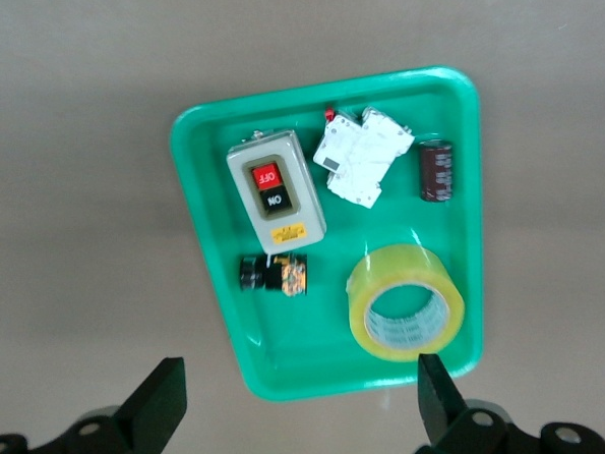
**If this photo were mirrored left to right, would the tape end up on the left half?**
yes

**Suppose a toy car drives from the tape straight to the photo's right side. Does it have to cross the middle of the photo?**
no

